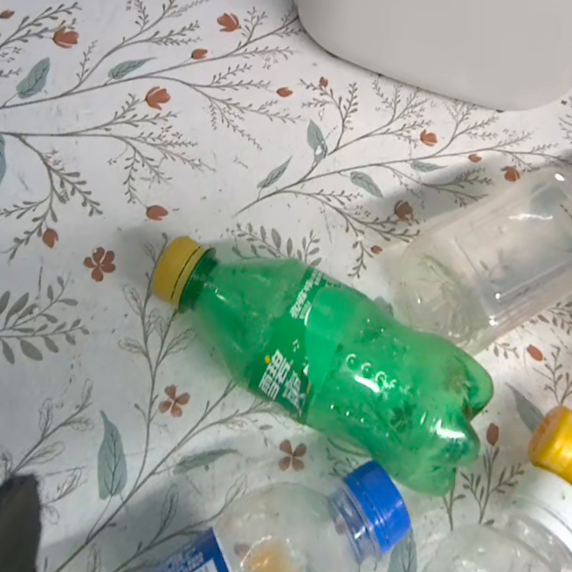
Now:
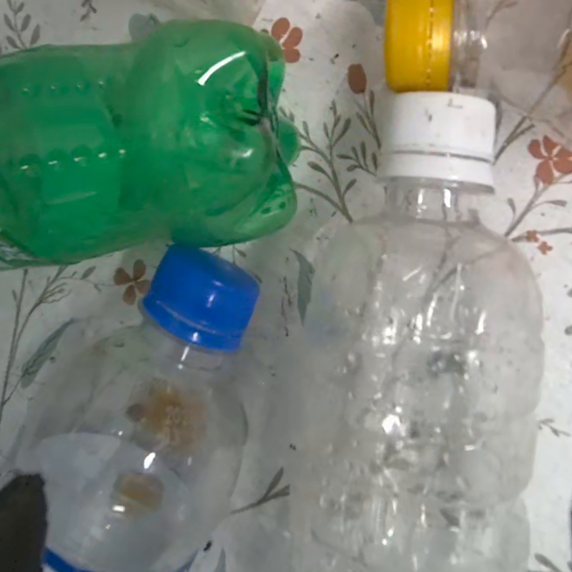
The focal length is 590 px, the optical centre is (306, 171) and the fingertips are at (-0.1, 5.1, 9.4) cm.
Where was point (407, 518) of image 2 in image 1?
out of view
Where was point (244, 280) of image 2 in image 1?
[405, 515]
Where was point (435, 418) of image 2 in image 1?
out of view
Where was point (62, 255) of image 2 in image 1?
[315, 417]
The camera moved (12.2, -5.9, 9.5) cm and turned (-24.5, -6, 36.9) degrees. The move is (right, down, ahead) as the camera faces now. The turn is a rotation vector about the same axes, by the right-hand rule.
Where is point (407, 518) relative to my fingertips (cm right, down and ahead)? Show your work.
Match in image 1: out of view, so can't triangulate
Estimated depth ≈ 14.4 cm
Right of the camera ≈ 2.5 cm
Down from the camera ≈ 7.9 cm
From the fingertips = (right, down, depth) - fingertips = (2.5, 7.9, 14.4) - (-0.1, 5.1, 9.4) = (2.6, 2.8, 5.0) cm
Between the fingers? no
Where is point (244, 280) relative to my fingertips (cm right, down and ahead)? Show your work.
Match in image 1: (405, 515)
Lens distortion: small
Corrected for the turn = (405, 515) rotated by (24.5, 6, -36.9) degrees = (552, 119)
Disparity in x = 552 - 244 = 308 px
Pixels from centre = 552 - 306 = 246 px
Depth = (focal length · move right - pixels from centre · move ahead) / disparity = (590 · 12.2 - 246 · 9.5) / 308 = (7198 - 2337) / 308 = 4861 / 308 = 15.8 cm
Right of the camera ≈ -1.7 cm
Down from the camera ≈ 2.7 cm
From the fingertips = (right, down, depth) - fingertips = (-1.7, 2.7, 15.8) - (-0.1, 5.1, 9.4) = (-1.6, -2.4, 6.4) cm
Between the fingers? no
